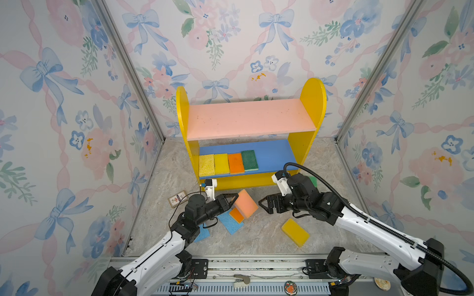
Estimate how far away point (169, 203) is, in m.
0.923
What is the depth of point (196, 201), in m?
0.617
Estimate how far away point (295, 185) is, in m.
0.559
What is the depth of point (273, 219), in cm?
89.1
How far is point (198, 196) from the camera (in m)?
0.633
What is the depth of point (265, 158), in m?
0.942
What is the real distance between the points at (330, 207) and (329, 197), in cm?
3.1
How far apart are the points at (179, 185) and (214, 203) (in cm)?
38.0
